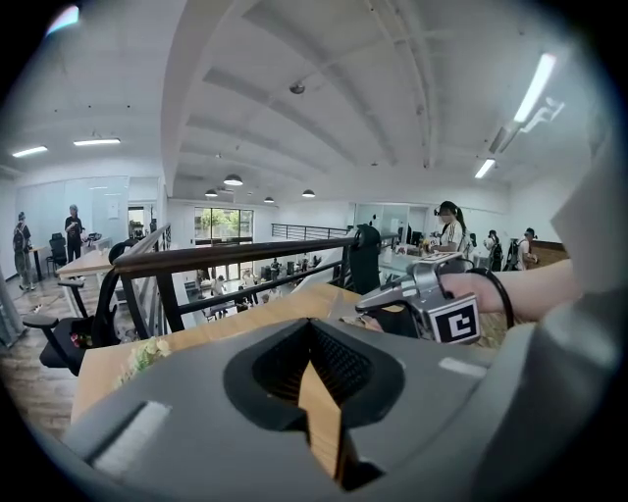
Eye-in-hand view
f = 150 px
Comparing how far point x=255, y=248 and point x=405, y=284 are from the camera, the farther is point x=255, y=248.
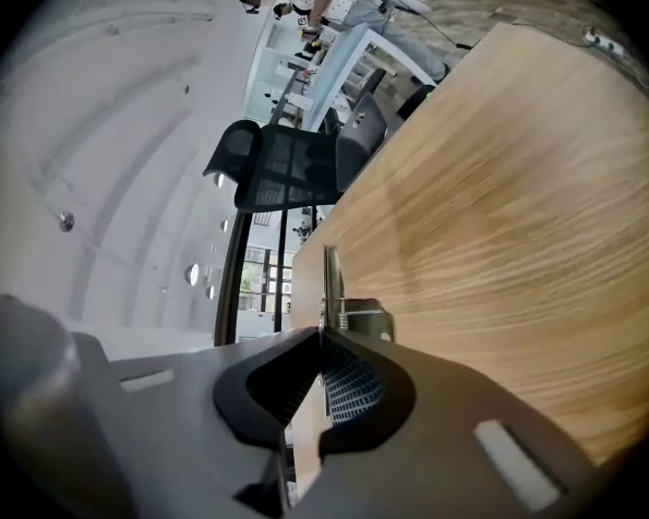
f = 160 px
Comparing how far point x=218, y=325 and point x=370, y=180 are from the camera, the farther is point x=218, y=325.
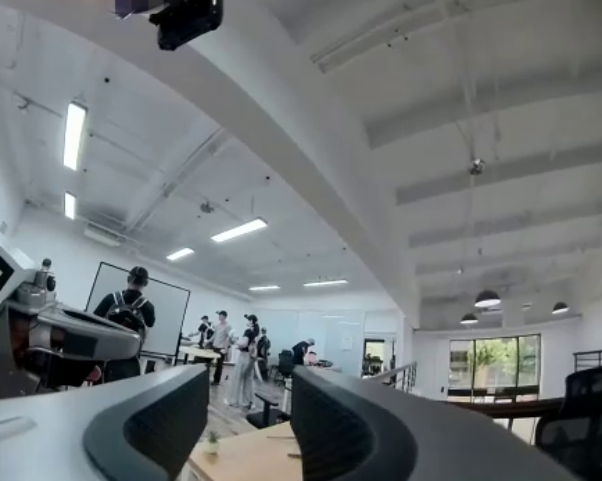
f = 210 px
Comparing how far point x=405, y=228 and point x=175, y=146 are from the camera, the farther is point x=405, y=228.
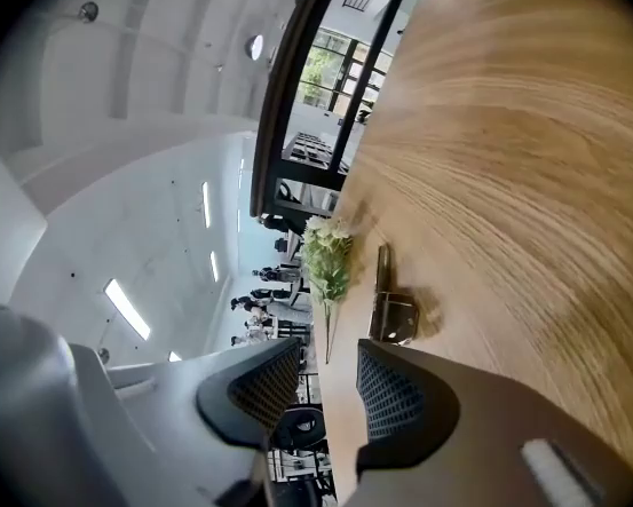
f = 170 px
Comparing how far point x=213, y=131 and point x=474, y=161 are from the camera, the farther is point x=213, y=131.
